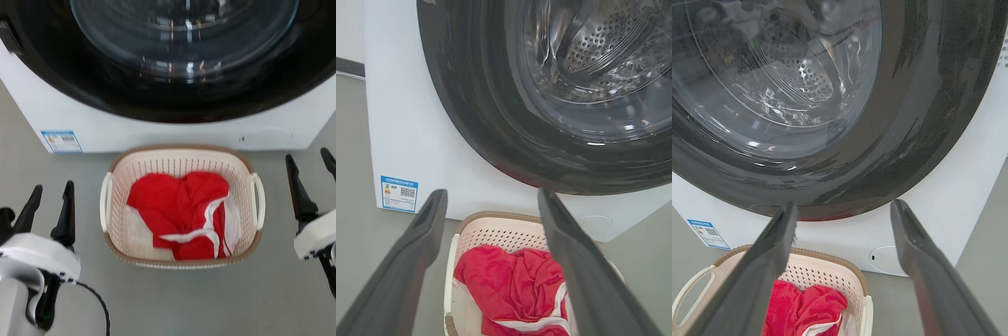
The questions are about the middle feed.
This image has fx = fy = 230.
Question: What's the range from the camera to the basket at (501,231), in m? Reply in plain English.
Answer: Along the camera's viewing axis, the basket at (501,231) is 0.478 m out.

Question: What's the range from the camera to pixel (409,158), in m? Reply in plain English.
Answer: Along the camera's viewing axis, pixel (409,158) is 0.398 m out.

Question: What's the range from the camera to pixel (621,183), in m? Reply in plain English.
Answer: Along the camera's viewing axis, pixel (621,183) is 0.438 m out.

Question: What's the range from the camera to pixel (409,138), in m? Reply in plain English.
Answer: Along the camera's viewing axis, pixel (409,138) is 0.366 m out.

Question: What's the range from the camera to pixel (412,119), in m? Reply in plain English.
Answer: Along the camera's viewing axis, pixel (412,119) is 0.341 m out.

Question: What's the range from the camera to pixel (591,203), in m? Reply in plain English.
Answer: Along the camera's viewing axis, pixel (591,203) is 0.549 m out.

